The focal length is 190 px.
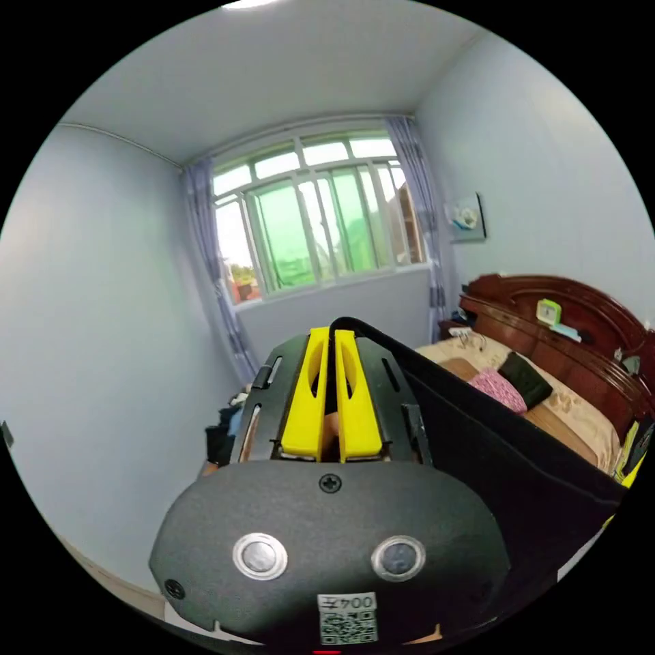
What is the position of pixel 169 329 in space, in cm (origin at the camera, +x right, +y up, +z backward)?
(-207.7, 6.6, -197.3)

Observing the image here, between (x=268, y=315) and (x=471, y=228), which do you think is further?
(x=268, y=315)

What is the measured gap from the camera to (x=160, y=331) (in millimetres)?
1803

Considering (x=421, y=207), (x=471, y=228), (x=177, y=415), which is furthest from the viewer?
(x=421, y=207)

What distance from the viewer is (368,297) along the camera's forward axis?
127.94 inches

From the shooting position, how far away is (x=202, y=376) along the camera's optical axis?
2531 millimetres

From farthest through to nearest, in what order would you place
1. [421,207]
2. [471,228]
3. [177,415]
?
[421,207], [471,228], [177,415]

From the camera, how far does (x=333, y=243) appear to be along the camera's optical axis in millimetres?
3108

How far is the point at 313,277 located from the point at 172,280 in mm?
2285

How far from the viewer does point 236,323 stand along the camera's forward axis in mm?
3223

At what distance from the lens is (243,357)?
134.24 inches

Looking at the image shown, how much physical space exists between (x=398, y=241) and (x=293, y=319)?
2.346 m

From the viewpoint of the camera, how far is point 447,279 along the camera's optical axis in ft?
10.200

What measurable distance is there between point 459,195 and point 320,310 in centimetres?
303.4

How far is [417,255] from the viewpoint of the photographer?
317.2cm

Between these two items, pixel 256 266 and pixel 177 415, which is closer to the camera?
pixel 177 415

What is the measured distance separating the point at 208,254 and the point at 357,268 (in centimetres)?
259.4

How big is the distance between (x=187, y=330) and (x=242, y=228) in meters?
1.898

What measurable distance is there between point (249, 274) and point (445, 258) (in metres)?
3.539

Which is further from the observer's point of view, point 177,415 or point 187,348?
point 187,348

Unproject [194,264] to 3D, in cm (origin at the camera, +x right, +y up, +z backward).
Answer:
(-228.9, 117.3, -263.6)

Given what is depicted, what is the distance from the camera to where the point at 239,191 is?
2.514 meters

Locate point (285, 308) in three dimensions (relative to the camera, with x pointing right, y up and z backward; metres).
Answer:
(-0.781, 0.447, -3.289)
